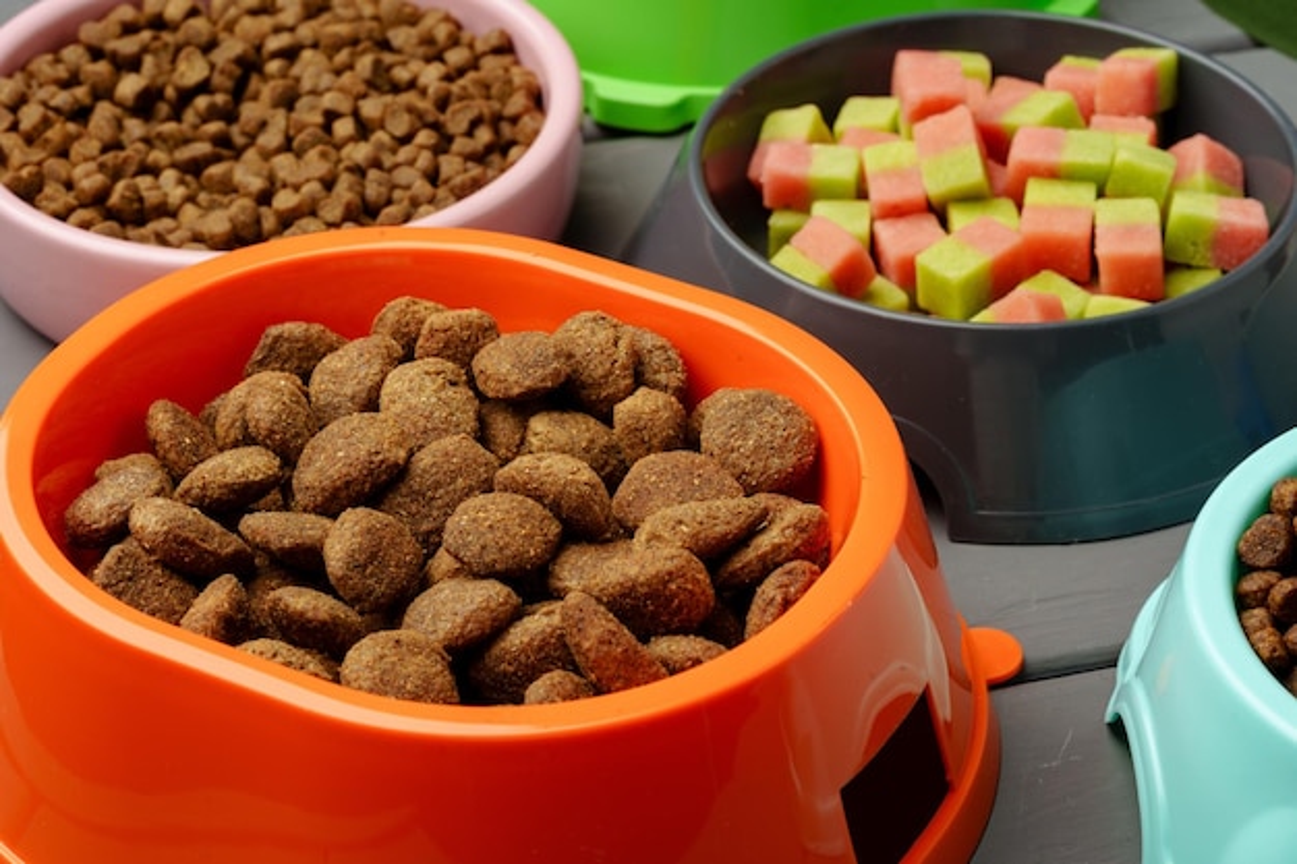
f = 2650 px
The brown kibble piece at 637,583: more than 700 mm from the lens or not?
A. No
B. Yes
Answer: A
Is the green food cube at 952,280 out past 550 mm from the camera?
A. No
B. Yes
Answer: A
Distance of the brown kibble piece at 637,583 relative to the green food cube at 952,280?
A. 61 mm
B. 174 mm
C. 103 mm
D. 36 mm
Answer: C
Please tell me whether the spot at 326,320 or the spot at 141,81 is farther from the camera.
A. the spot at 141,81
B. the spot at 326,320
Answer: A
